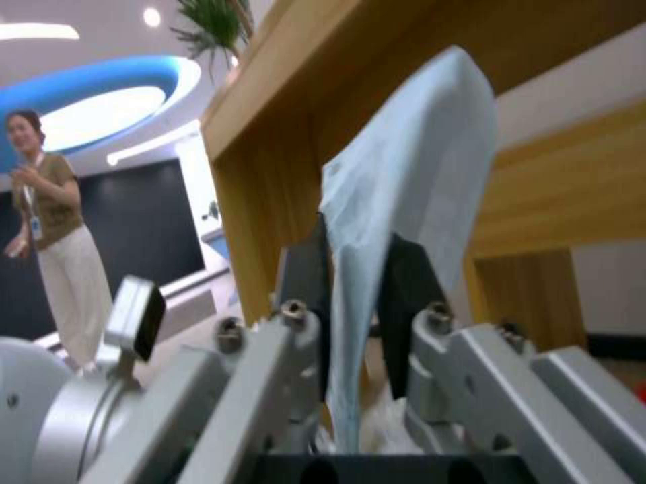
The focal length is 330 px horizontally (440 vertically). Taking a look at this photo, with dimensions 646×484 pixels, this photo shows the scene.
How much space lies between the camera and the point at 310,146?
1.13 meters

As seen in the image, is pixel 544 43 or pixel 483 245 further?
pixel 544 43

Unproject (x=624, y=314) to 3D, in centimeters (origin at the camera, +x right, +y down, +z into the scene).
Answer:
(80.4, 14.5, 86.9)

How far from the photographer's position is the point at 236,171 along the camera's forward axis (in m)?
0.98

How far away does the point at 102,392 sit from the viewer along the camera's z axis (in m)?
0.21

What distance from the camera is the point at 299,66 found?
0.59 meters

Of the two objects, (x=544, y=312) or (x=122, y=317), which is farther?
(x=544, y=312)

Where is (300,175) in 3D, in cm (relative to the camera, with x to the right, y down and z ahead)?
(-7.8, -16.9, 110.4)

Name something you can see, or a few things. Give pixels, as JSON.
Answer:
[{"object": "mask", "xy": [404, 202]}]

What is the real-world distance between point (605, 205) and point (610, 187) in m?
0.01

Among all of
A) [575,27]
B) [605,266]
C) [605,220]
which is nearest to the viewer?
[605,220]

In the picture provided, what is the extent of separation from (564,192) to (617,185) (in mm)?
44

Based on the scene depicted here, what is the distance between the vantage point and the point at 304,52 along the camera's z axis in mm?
574

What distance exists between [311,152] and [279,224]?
23.3 centimetres

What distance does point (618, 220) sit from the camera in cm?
32.8

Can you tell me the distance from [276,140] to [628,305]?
3.432 feet

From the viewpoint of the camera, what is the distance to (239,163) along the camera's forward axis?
38.89 inches

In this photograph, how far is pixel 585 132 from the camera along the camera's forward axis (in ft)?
1.10
